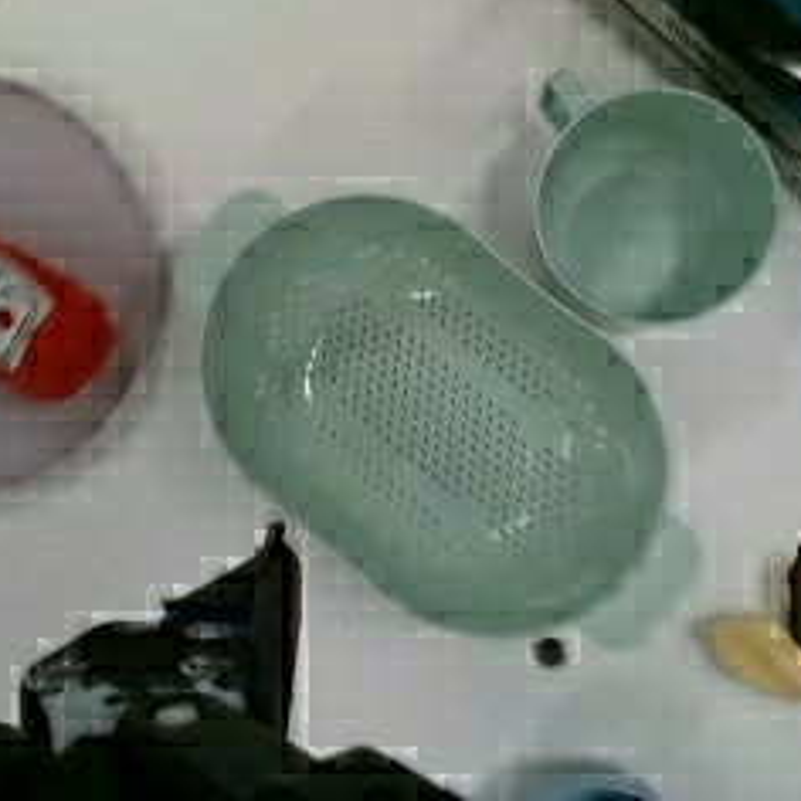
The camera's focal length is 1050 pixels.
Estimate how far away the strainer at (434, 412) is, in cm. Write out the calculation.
True size ≈ 17.0 cm
Endpoints: (332, 542), (534, 286)
Size in pixels = √((534 - 332)² + (542 - 286)²) = 326 px
Distance from the camera = focal length × true size / size in pixels = 1050 × 17.0 / 326 = 54.8 cm
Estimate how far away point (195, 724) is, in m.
0.099
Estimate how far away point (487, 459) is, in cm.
55.9
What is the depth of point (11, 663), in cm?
58.4
